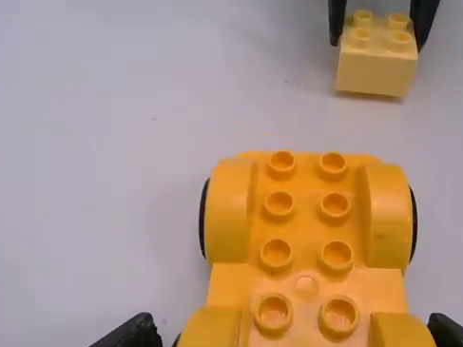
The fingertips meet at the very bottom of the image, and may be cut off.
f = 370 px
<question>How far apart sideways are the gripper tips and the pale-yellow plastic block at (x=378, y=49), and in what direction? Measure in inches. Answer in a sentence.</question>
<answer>Measured sideways from the fingers, the position of the pale-yellow plastic block at (x=378, y=49) is 1.5 inches right.</answer>
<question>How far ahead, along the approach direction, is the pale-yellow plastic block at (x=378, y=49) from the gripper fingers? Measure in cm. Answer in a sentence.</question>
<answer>Along the tool axis, the pale-yellow plastic block at (x=378, y=49) sits beyond the tool tip by 9.7 centimeters.</answer>
